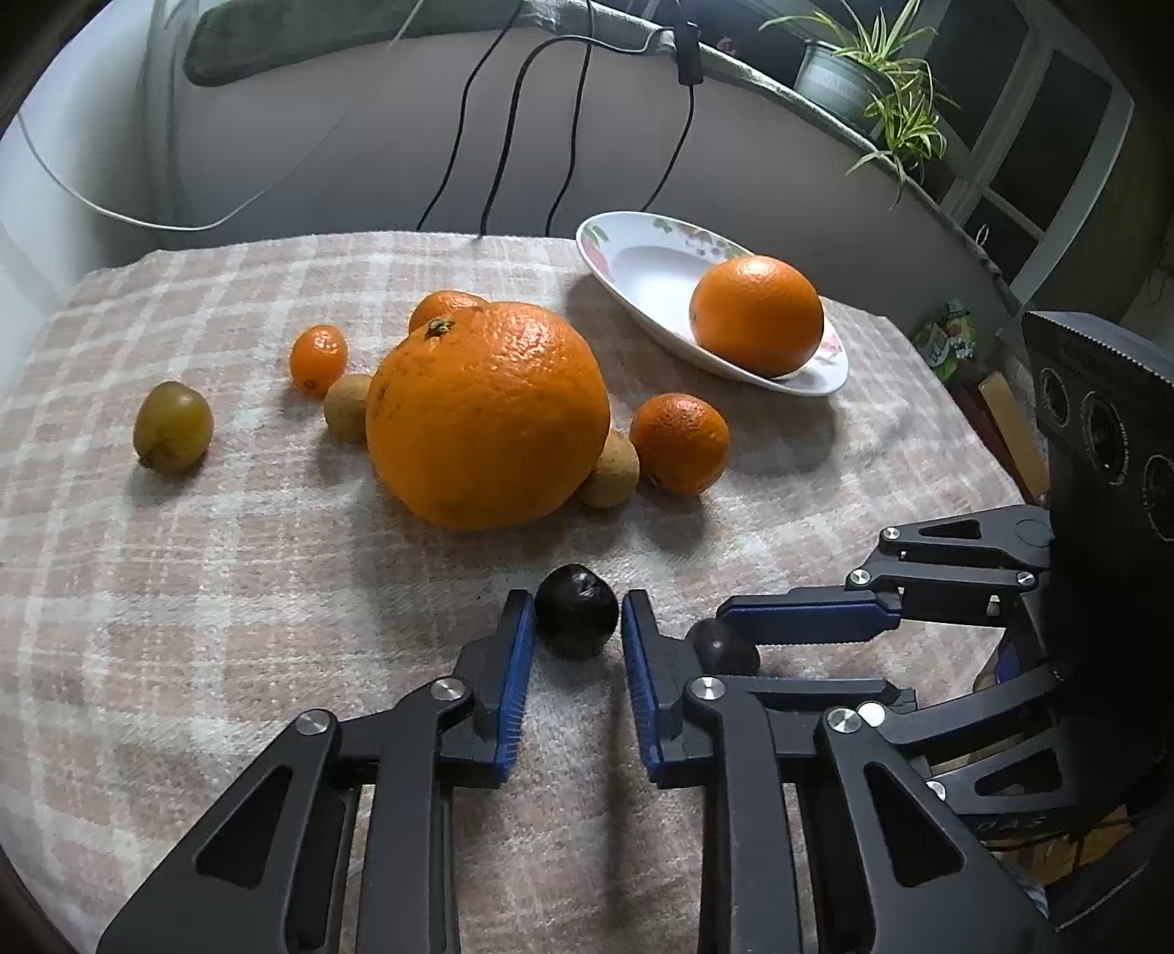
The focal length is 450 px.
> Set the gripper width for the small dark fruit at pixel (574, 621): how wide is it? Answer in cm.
2.4 cm.
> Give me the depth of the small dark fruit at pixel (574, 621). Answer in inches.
4.5 in.
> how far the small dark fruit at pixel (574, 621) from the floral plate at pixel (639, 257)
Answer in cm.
23.7 cm.
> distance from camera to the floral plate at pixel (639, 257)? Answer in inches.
10.3 in.
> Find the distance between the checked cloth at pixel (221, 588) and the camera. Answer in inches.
4.0 in.
